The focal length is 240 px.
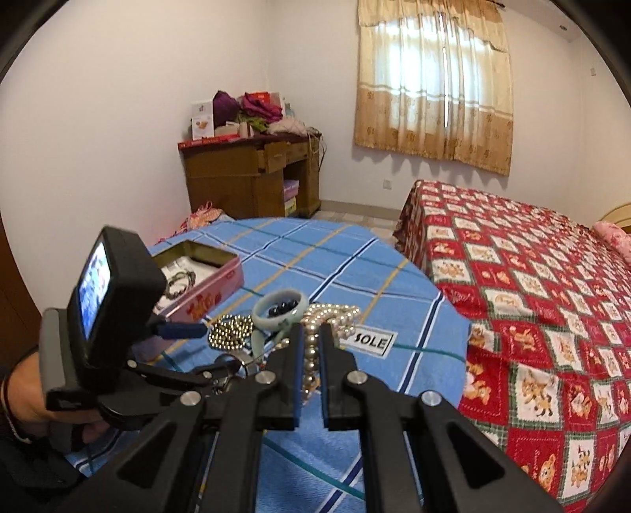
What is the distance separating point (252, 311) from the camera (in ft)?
0.949

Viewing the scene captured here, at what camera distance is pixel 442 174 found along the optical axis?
6.067ft

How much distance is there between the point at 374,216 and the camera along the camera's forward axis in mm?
2302

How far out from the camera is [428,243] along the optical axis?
0.535m

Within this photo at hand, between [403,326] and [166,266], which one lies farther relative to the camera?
[166,266]

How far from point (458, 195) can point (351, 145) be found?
139.0 cm

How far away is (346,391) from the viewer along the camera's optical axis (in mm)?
72

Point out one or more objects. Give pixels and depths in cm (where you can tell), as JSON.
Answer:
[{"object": "wooden desk", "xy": [252, 174], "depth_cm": 124.6}, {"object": "pearl necklace", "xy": [329, 316]}, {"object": "red quilt", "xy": [532, 276]}]

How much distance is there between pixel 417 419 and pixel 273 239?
44.5 cm

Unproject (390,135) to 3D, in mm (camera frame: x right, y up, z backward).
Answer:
(720, 1166, -1800)

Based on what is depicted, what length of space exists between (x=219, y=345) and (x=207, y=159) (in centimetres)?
137.8

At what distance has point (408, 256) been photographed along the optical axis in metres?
1.038

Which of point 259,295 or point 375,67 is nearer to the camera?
point 259,295

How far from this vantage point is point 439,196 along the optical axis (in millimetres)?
887

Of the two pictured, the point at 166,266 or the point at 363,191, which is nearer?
the point at 166,266

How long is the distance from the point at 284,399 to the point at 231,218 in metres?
1.448

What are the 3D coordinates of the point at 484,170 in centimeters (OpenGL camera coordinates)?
(162.7, 90.6, -164.5)

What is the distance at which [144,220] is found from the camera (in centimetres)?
117.0
